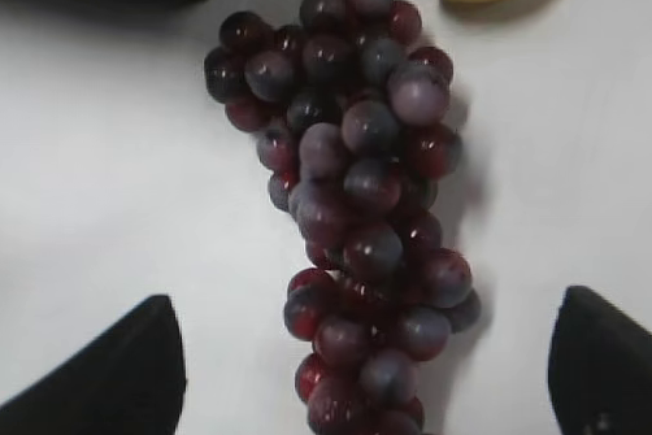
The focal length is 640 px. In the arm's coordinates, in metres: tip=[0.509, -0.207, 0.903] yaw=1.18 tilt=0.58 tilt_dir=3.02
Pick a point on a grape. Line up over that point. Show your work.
Grape: at (360, 249)
Going straight down, the gripper lands at: (410, 323)
Offset right in the picture ≈ -0.014 m
Offset up in the picture ≈ 0.023 m
Picture right, in the arm's axes = (cos(yaw), sin(yaw)) = (cos(1.18), sin(1.18)) = (0.381, 0.925)
Picture up, in the arm's axes = (-sin(yaw), cos(yaw)) = (-0.925, 0.381)
Move = offset right × picture right + offset up × picture up = -0.014 × (0.381, 0.925) + 0.023 × (-0.925, 0.381) = (-0.027, -0.004) m
New position = tip + move = (0.509, -0.207) + (-0.027, -0.004) = (0.482, -0.211) m
Length of the move = √((-0.027)² + (-0.004)²) = 0.027 m
Already lined up (within 0.02 m)? 0.027 ≥ 0.02, so no
